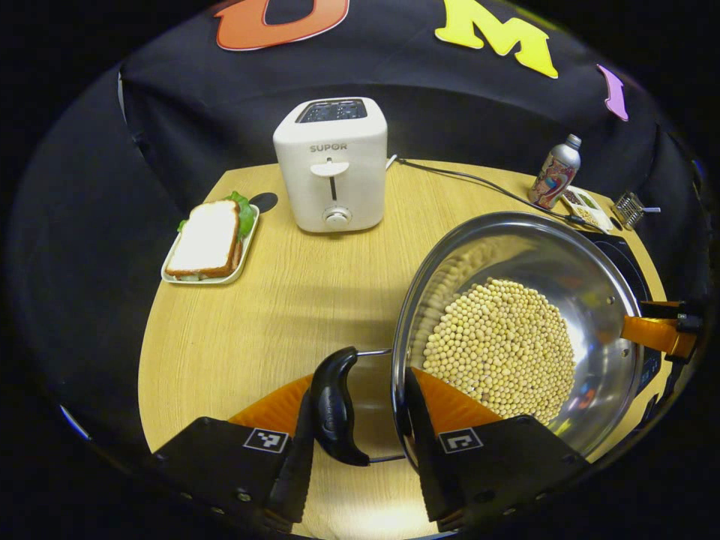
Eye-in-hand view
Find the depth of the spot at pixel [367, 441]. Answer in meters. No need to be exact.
0.16 m
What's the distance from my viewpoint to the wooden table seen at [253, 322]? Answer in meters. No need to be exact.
0.23 m
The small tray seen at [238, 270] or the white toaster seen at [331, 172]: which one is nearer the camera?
The white toaster
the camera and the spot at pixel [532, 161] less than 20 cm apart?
No
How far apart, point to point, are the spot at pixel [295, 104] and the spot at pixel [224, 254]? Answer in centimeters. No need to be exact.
35 cm
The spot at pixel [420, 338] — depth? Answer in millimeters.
172 mm
